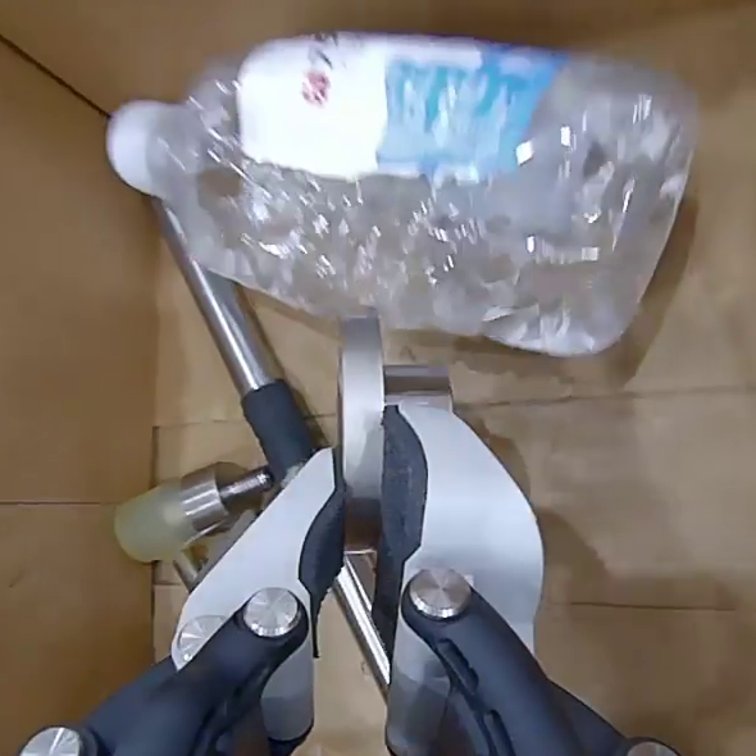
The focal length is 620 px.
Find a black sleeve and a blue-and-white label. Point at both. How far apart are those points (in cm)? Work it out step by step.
Black sleeve: at (278, 426), depth ≈ 20.4 cm
Blue-and-white label: at (391, 108), depth ≈ 15.0 cm
Gap across the image ≈ 8.5 cm
Depth gap = 20.4 - 15.0 = 5.4 cm
Straight-line distance = sqrt(gap across the image^2 + depth gap^2) = sqrt(8.5^2 + 5.4^2) = 10.1 cm
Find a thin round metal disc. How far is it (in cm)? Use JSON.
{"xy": [356, 387], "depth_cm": 12.1}
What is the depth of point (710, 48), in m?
0.171
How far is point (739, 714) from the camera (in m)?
0.159
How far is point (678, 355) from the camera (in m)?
0.172
